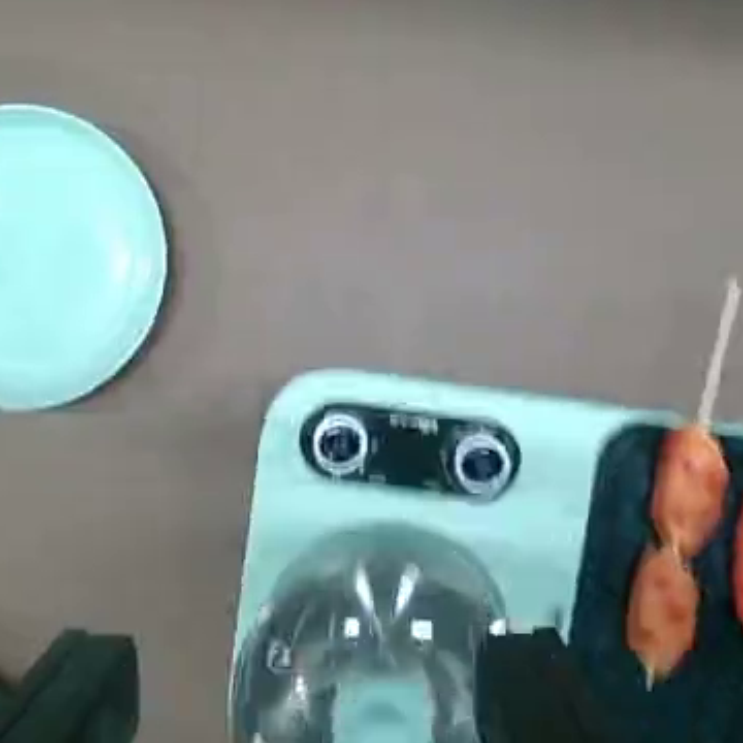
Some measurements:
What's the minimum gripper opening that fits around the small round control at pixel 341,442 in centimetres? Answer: 3
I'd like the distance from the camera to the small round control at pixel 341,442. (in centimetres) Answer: 47
